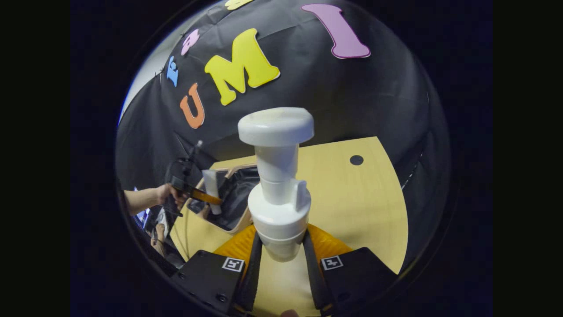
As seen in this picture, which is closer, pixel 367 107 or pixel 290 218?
pixel 290 218

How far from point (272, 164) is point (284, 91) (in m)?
0.60

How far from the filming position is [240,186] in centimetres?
66.4

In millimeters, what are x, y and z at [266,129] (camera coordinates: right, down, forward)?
(-5, -19, 55)

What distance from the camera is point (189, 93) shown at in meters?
0.63

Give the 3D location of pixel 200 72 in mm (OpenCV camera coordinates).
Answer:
(-416, -600, 507)

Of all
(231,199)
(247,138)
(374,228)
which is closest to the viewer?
(247,138)

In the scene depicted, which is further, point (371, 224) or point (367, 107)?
point (367, 107)

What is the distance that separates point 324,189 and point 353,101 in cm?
43.2

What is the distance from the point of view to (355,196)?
413mm

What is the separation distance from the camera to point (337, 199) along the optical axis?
44.0 cm

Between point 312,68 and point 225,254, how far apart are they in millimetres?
637

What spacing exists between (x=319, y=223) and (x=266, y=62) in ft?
2.33

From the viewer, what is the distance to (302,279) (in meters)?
0.28

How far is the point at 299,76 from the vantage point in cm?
45.6

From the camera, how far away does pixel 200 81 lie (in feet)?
1.83

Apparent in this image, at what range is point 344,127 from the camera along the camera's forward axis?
596 millimetres

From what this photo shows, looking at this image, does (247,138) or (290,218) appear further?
(290,218)

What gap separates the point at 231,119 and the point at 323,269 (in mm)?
815

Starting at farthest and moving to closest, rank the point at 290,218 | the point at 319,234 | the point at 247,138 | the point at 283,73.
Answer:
the point at 283,73 → the point at 319,234 → the point at 290,218 → the point at 247,138

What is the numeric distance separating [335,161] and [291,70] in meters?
0.46

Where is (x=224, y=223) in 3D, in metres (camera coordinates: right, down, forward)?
(-0.218, 0.236, 0.522)

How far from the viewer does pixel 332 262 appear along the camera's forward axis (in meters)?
0.06
